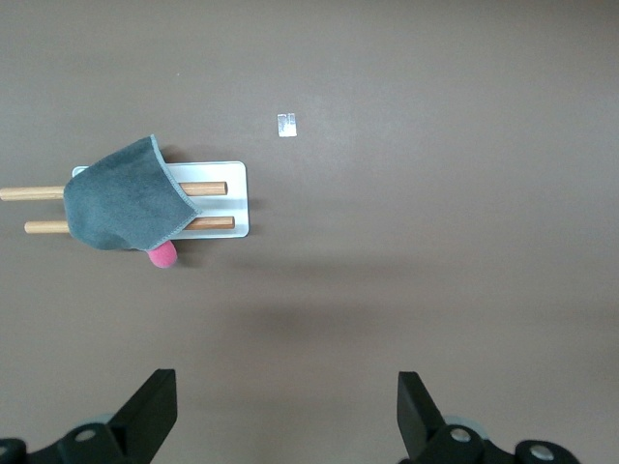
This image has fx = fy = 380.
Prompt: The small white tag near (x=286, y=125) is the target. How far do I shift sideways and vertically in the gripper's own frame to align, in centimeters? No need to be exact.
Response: left 3 and up 18

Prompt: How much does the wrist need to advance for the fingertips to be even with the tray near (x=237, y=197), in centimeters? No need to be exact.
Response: 37

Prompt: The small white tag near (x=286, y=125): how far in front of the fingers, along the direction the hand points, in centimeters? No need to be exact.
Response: 37

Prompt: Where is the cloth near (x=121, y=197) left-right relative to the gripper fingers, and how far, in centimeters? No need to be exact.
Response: left 19

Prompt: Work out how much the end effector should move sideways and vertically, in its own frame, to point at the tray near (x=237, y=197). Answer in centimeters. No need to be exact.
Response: left 10 and up 8

